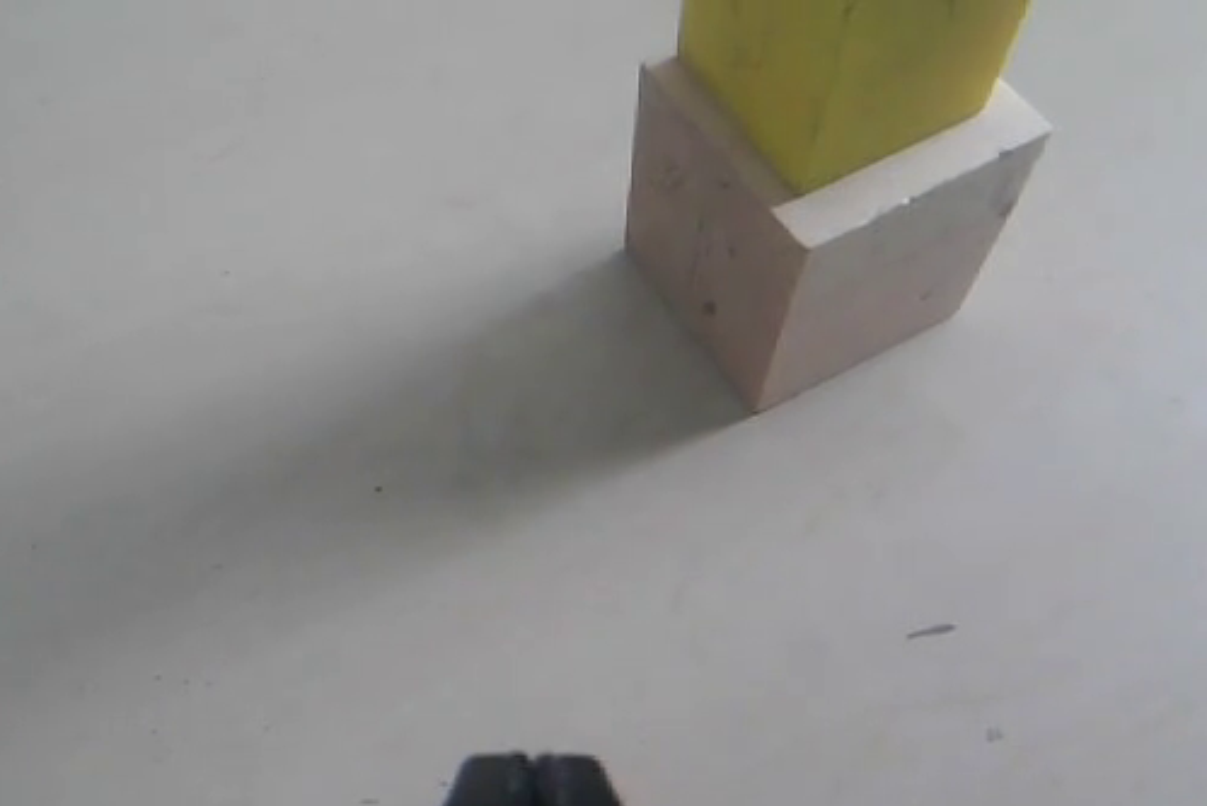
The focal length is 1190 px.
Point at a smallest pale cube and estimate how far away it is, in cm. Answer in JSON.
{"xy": [794, 289], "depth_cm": 31.5}
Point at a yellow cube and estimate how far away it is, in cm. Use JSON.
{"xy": [833, 85], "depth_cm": 27.9}
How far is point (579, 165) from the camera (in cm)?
41.7
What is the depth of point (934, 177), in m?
0.312
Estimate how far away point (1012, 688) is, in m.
0.329
